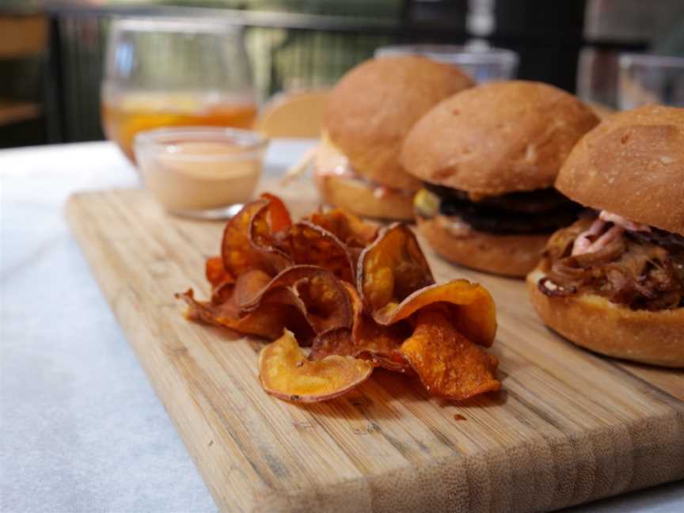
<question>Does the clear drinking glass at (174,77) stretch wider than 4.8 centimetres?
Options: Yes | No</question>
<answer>Yes</answer>
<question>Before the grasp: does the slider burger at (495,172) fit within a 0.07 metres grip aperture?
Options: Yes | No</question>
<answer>No</answer>
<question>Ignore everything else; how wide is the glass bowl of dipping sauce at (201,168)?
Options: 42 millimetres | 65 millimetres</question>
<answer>65 millimetres</answer>
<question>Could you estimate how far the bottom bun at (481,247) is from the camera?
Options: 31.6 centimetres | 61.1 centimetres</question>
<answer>61.1 centimetres</answer>
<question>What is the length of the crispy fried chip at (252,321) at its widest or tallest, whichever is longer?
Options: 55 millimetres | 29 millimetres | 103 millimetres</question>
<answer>55 millimetres</answer>
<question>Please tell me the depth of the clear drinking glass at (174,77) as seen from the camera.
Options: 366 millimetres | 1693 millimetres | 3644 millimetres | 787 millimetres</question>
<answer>787 millimetres</answer>
